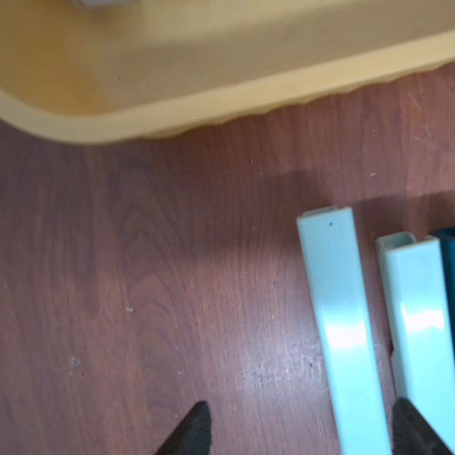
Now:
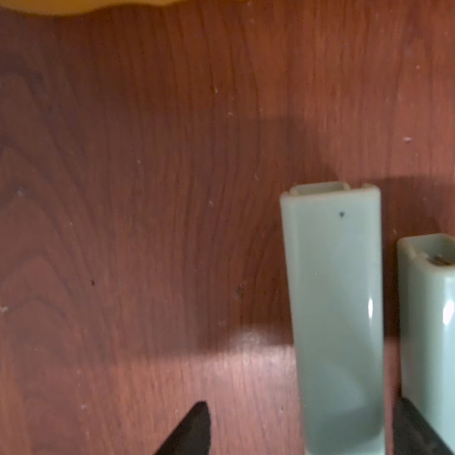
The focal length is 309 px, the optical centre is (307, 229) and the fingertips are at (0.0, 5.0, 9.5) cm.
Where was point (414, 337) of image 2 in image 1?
[387, 300]
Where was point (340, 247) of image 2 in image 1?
[333, 244]
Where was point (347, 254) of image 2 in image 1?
[338, 248]
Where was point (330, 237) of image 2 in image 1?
[326, 239]
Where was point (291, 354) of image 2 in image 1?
[313, 325]
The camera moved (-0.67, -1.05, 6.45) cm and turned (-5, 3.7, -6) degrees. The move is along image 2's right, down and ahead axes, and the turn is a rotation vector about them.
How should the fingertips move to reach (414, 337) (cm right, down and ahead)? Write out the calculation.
Same point in image 1: (387, 300)
Lens distortion: small
Corrected for the turn = (387, 300) rotated by (5, -3.7, 6) degrees = (359, 278)
Disparity in y = 278 - 337 = -59 px
Pixels from centre = 278 - 229 = 49 px
Depth = (focal length * move down - pixels from centre * move ahead) / disparity = (309 * (-1.05) - 49 * 6.45) / (-59) = (-324.45 - 316.05) / (-59) = -640.5 / (-59) = 10.9 cm
Right of the camera ≈ 3.8 cm
Down from the camera ≈ 3.6 cm
Offset = (right, down, depth) - fingertips = (3.8, 3.6, 10.9) - (0.0, 5.0, 9.5) = (3.8, -1.4, 1.4) cm
Would the fingertips close on that exact spot? no
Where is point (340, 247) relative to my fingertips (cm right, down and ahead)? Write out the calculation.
Same point in image 1: (333, 244)
Lens distortion: small
Corrected for the turn = (333, 244) rotated by (5, -3.7, 6) degrees = (313, 219)
Disparity in y = 219 - 247 = -28 px
Pixels from centre = 219 - 229 = -10 px
Depth = (focal length * move down - pixels from centre * move ahead) / disparity = (309 * (-1.05) - (-10) * 6.45) / (-28) = (-324.45 - (-64.5)) / (-28) = -259.95 / (-28) = 9.3 cm
Right of the camera = (x - centre x) * depth / focal length = (340 - 307) * 9.3 / 309 = 1.0 cm
Down from the camera = (y - centre y) * depth / focal length = (247 - 229) * 9.3 / 309 = 0.5 cm
Offset = (right, down, depth) - fingertips = (1.0, 0.5, 9.3) - (0.0, 5.0, 9.5) = (1.0, -4.5, -0.2) cm
Would the fingertips close on that exact spot? no
